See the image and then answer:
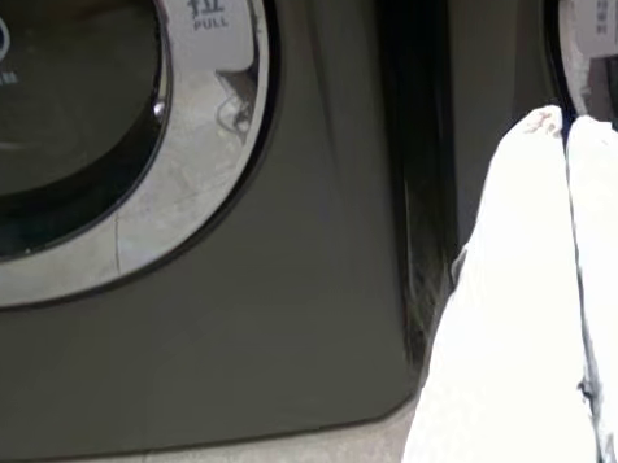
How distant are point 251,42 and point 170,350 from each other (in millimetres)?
362

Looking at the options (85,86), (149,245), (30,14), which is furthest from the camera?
(149,245)

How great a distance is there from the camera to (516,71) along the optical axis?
1.927ft

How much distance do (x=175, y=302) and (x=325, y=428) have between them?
10.93 inches

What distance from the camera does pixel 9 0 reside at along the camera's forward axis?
582 mm

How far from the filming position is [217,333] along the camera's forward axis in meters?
0.829

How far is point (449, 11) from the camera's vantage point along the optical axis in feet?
1.919

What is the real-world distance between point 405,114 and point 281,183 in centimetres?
11.5

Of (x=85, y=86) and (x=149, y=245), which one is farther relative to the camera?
(x=149, y=245)

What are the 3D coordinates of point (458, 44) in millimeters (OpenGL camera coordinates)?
(107, 134, -600)

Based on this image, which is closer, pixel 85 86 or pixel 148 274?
pixel 85 86

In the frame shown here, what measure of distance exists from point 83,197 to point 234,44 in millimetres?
191

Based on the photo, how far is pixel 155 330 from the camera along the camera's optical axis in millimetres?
821

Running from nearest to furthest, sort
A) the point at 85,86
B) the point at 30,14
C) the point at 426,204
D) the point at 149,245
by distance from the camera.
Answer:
the point at 30,14, the point at 85,86, the point at 149,245, the point at 426,204

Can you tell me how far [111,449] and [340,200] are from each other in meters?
0.440

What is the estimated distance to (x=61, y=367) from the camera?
86.2cm

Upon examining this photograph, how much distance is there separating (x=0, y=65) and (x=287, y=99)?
0.619 ft

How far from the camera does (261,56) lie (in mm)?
597

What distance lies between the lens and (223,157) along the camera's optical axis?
0.660 meters

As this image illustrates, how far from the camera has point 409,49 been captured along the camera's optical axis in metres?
0.652

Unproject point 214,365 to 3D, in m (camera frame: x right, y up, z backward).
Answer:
(-0.086, -0.128, -0.866)

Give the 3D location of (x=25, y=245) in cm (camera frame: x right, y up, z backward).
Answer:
(-21.6, -1.0, -72.9)
